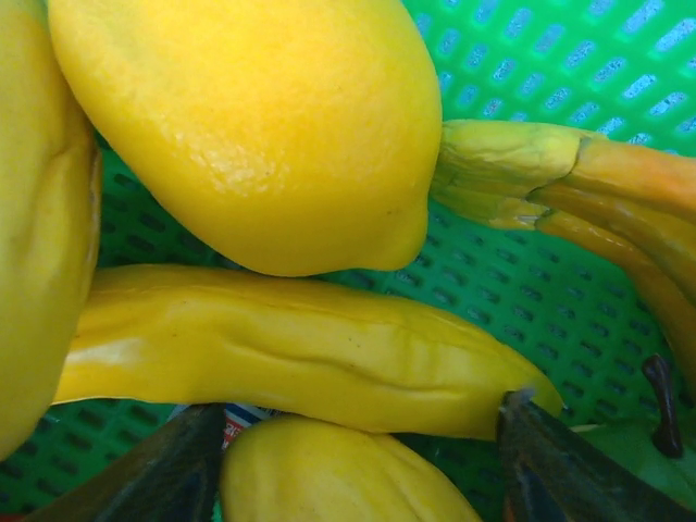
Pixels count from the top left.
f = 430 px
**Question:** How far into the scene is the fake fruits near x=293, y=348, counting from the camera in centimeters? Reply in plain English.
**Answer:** The fake fruits near x=293, y=348 sits about 8.5 cm away.

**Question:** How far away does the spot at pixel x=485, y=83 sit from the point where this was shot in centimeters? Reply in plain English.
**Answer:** Roughly 13.1 cm.

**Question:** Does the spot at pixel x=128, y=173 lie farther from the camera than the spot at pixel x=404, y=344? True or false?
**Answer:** True.

